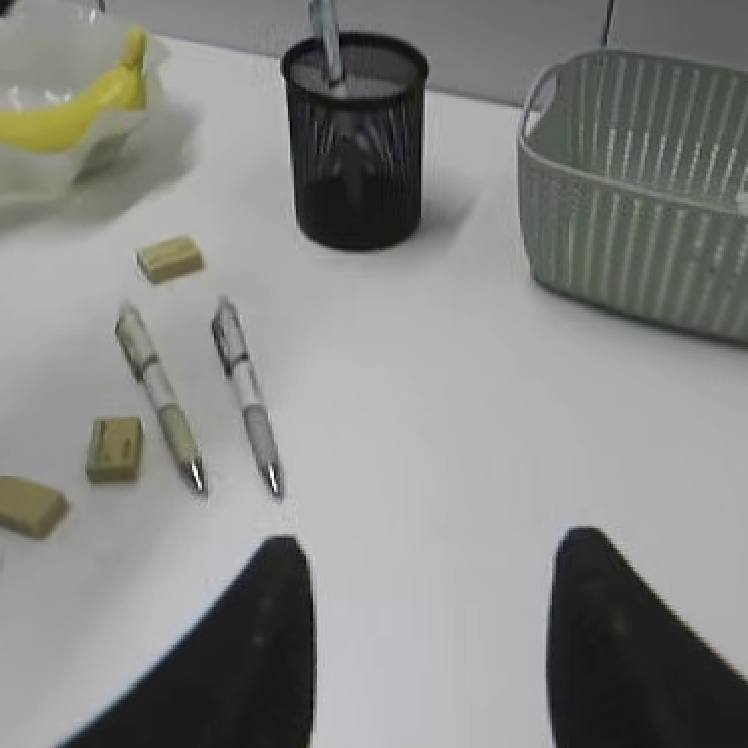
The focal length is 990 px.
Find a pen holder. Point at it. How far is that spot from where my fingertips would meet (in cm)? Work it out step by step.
Where the fingertips would meet: at (438, 613), depth: about 12.1 cm
Pen holder: at (355, 132), depth: about 53.3 cm
Ahead = object depth - fingertip depth = 53.3 - 12.1 = 41.2 cm
Right of the fingertips: about -4.8 cm
Down from the fingertips: about -17.3 cm
Distance = sqrt(ahead^2 + right^2 + down^2) = sqrt(41.2^2 + (-4.8)^2 + (-17.3)^2) = 44.9 cm
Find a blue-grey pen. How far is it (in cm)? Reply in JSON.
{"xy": [226, 327], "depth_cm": 51.7}
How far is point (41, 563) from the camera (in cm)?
41.4
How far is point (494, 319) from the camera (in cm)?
53.5
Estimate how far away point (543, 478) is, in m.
0.456
